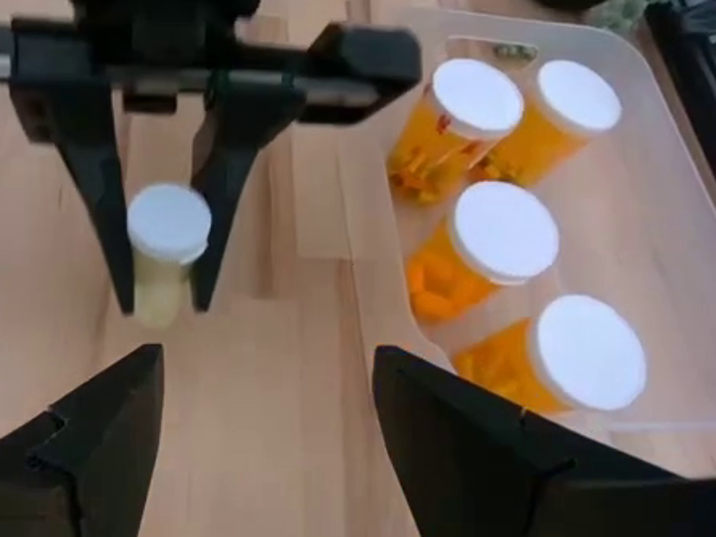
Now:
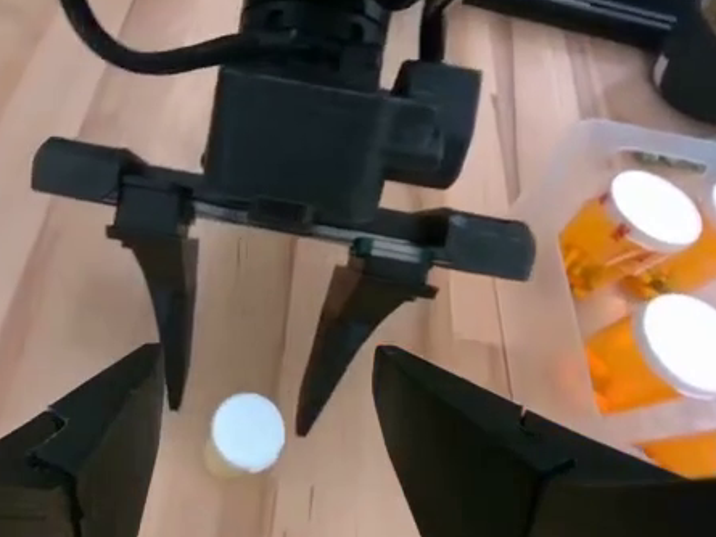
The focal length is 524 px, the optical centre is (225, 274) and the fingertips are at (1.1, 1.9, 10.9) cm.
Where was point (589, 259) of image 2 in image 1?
[431, 160]
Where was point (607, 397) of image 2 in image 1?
[451, 300]
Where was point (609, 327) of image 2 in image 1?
[439, 226]
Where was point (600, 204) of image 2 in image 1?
[424, 97]
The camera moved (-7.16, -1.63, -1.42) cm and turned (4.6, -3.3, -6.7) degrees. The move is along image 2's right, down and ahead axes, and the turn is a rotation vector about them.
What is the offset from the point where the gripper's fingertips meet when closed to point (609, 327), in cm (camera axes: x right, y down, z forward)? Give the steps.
Match in image 1: (439, 226)
Lens distortion: small
Without the rotation = (439, 226) rotated by (-4.6, 3.3, 6.7) degrees = (476, 295)
Parallax in x = 476 - 609 = -133 px
Pixels from centre = 476 - 225 = 251 px
Depth = (focal length × move right - pixels from centre × move ahead) / parallax = (524 × (-7.16) - 251 × (-1.42)) / (-133) = (-3751.84 - (-356.42)) / (-133) = -3395.42 / (-133) = 25.5 cm
Right of the camera ≈ 18.9 cm
Down from the camera ≈ 2.6 cm
Offset = (right, down, depth) - fingertips = (18.9, 2.6, 25.5) - (1.1, 1.9, 10.9) = (17.8, 0.7, 14.6) cm
Between the fingers? no
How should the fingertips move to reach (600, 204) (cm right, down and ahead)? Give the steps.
Match in image 1: (424, 97)
Lens distortion: small
Without the rotation = (424, 97) rotated by (-4.6, 3.3, 6.7) degrees = (472, 165)
Parallax in x = 472 - 600 = -128 px
Pixels from centre = 472 - 225 = 247 px
Depth = (focal length × move right - pixels from centre × move ahead) / parallax = (524 × (-7.16) - 247 × (-1.42)) / (-128) = (-3751.84 - (-350.74)) / (-128) = -3401.1 / (-128) = 26.6 cm
Right of the camera ≈ 19.3 cm
Down from the camera ≈ -3.6 cm
Offset = (right, down, depth) - fingertips = (19.3, -3.6, 26.6) - (1.1, 1.9, 10.9) = (18.2, -5.5, 15.7) cm
Between the fingers? no
